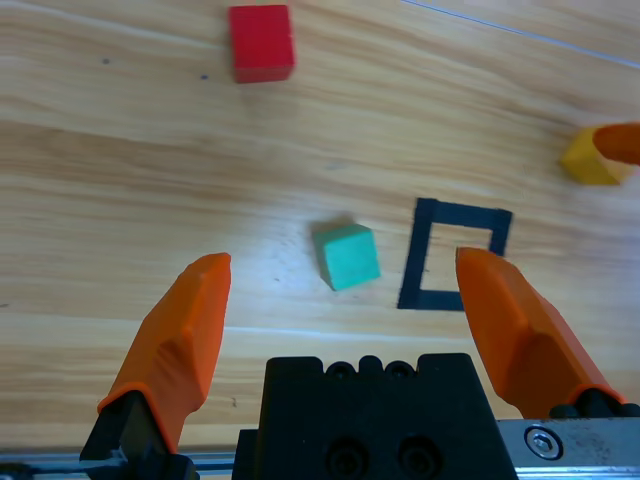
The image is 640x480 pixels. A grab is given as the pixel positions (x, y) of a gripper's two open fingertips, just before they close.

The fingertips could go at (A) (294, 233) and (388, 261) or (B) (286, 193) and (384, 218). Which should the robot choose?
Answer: A

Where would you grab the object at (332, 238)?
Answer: [[305, 263], [376, 242]]

